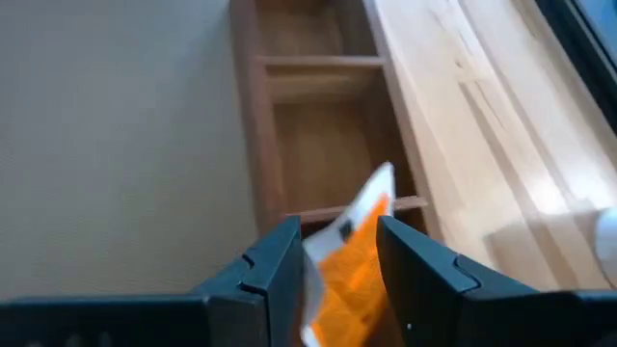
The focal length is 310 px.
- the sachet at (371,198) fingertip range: 0.02m
